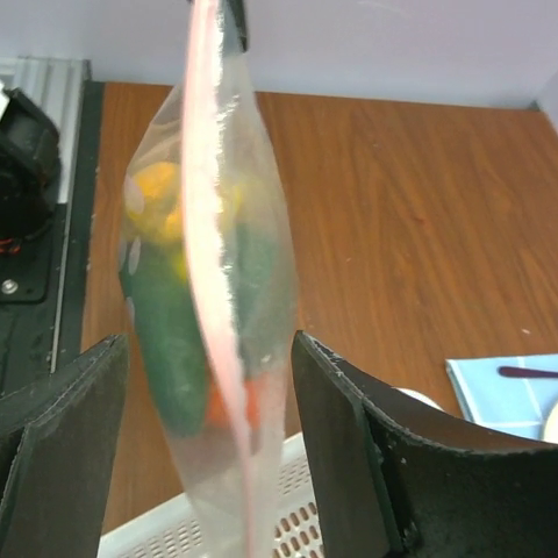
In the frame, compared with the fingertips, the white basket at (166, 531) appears lower.
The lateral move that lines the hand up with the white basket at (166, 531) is 0.029 meters left.
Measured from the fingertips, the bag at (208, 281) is 0.019 meters away.
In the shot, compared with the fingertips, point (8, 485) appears lower.
